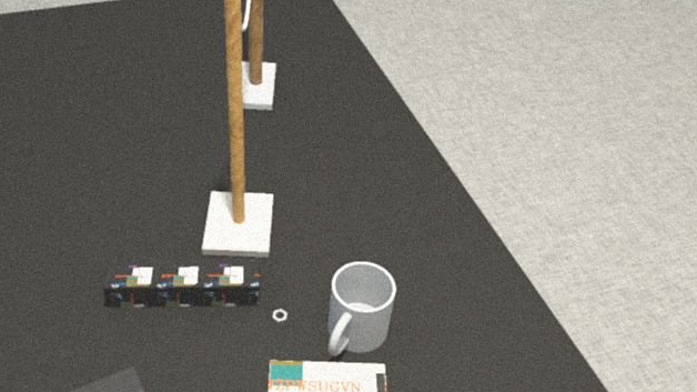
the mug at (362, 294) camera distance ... 91.0 cm
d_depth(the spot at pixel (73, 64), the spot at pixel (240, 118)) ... 37.3 cm
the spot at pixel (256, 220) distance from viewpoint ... 99.3 cm
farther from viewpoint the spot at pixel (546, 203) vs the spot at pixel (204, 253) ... the spot at pixel (546, 203)
